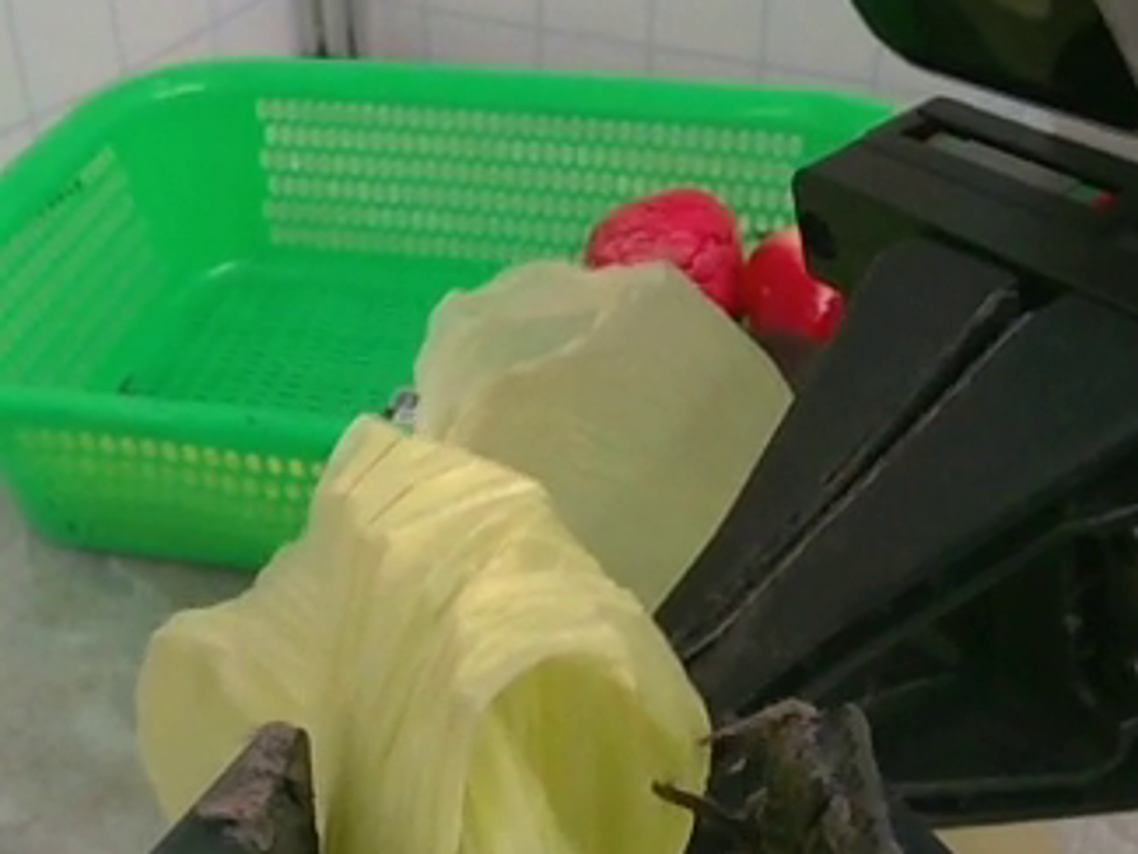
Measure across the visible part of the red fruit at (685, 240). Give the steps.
Real size ≈ 5.9 cm
Edges: (606, 213), (742, 260)
Size in the image = √((742 - 606)² + (260 - 213)²) = 144 px
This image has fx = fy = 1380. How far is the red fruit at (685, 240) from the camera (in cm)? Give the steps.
Distance from the camera = focal length · real size / size in the image = 1380 · 5.9 / 144 = 56.5 cm
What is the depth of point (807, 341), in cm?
50.8
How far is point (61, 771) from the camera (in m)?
0.422
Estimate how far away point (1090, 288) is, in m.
0.151
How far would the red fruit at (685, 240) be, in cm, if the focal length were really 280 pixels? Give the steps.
Distance from the camera = focal length · real size / size in the image = 280 · 5.9 / 144 = 11.5 cm
